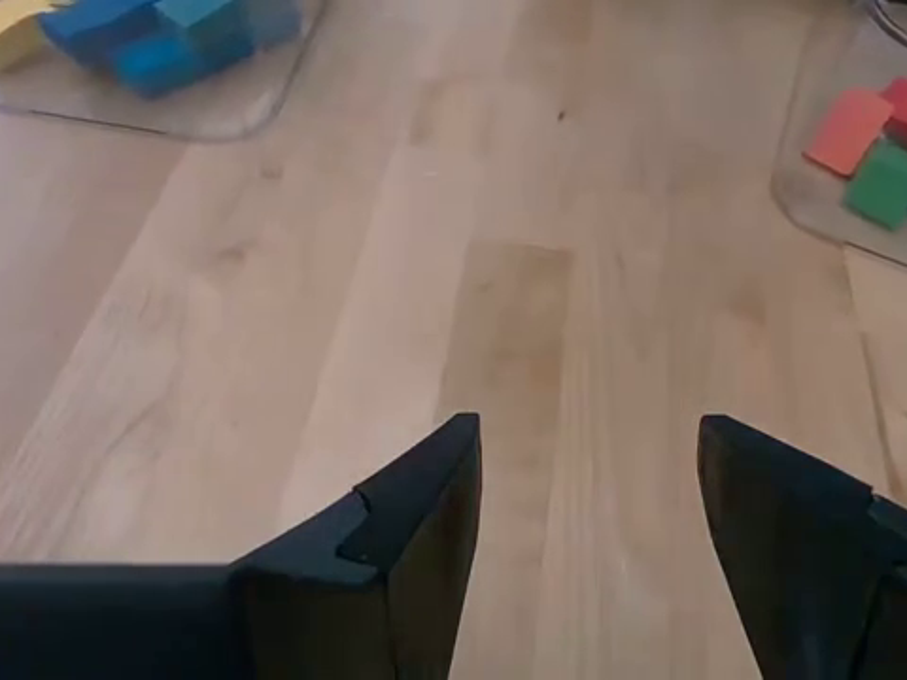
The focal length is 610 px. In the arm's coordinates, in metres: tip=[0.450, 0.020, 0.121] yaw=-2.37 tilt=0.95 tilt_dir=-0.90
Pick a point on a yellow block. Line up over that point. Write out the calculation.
Yellow block: at (2, 38)
Spot straight below the gripper: (514, 599)
Gap right in the picture ≈ -0.249 m
Gap up in the picture ≈ 0.234 m
Picture right, in the arm's axes = (cos(yaw), sin(yaw)) = (cos(-2.37), sin(-2.37)) = (-0.717, -0.697)
Picture up, in the arm's axes = (-sin(yaw), cos(yaw)) = (0.697, -0.717)
Move = gap right * picture right + gap up * picture up = -0.249 * (-0.717, -0.697) + 0.234 * (0.697, -0.717) = (0.342, 0.006) m
Target = tip + move = (0.450, 0.020) + (0.342, 0.006) = (0.792, 0.026) m
Length of the move = sqrt(0.342^2 + 0.006^2) = 0.342 m
Lined up to begin with (within 0.02 m)? 0.342 >= 0.02, so no
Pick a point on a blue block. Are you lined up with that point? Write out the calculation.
Blue block: at (85, 38)
Spot straight below the gripper: (514, 599)
Gap right in the picture ≈ -0.210 m
Gap up in the picture ≈ 0.233 m
Picture right, in the arm's axes = (cos(yaw), sin(yaw)) = (cos(-2.37), sin(-2.37)) = (-0.717, -0.697)
Picture up, in the arm's axes = (-sin(yaw), cos(yaw)) = (0.697, -0.717)
Move = gap right * picture right + gap up * picture up = -0.210 * (-0.717, -0.697) + 0.233 * (0.697, -0.717) = (0.313, -0.021) m
Target = tip + move = (0.450, 0.020) + (0.313, -0.021) = (0.763, -0.001) m
Length of the move = sqrt(0.313^2 + (-0.021)^2) = 0.314 m
Lined up (within 0.02 m)? 0.314 >= 0.02, so no
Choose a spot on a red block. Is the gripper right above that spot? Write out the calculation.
Red block: at (855, 121)
Spot straight below the gripper: (514, 599)
Gap right in the picture ≈ 0.180 m
Gap up in the picture ≈ 0.245 m
Picture right, in the arm's axes = (cos(yaw), sin(yaw)) = (cos(-2.37), sin(-2.37)) = (-0.717, -0.697)
Picture up, in the arm's axes = (-sin(yaw), cos(yaw)) = (0.697, -0.717)
Move = gap right * picture right + gap up * picture up = 0.180 * (-0.717, -0.697) + 0.245 * (0.697, -0.717) = (0.042, -0.301) m
Target = tip + move = (0.450, 0.020) + (0.042, -0.301) = (0.492, -0.281) m
Length of the move = sqrt(0.042^2 + (-0.301)^2) = 0.304 m
Lined up (within 0.02 m)? 0.304 >= 0.02, so no
